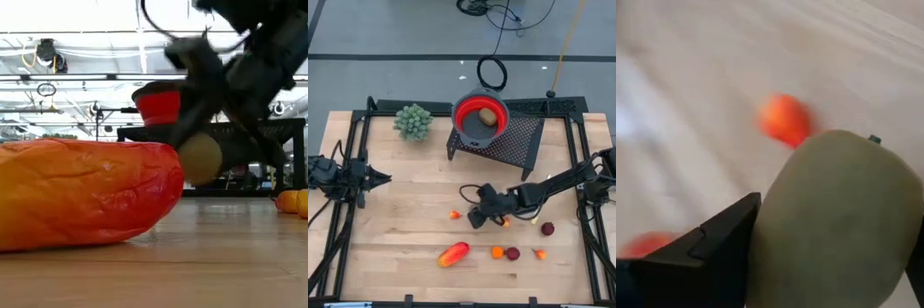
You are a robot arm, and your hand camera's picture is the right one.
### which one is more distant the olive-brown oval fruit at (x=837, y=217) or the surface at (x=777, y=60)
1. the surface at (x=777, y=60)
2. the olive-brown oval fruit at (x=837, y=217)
1

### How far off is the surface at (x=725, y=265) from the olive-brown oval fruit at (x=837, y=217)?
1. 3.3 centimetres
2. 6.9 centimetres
1

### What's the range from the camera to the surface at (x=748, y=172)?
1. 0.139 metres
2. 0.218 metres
2

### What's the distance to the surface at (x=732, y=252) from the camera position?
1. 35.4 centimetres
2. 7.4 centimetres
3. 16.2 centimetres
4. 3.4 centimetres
2

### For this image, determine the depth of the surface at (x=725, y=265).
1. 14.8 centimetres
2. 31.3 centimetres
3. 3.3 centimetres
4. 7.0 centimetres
4

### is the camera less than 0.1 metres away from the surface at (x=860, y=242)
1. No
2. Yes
2

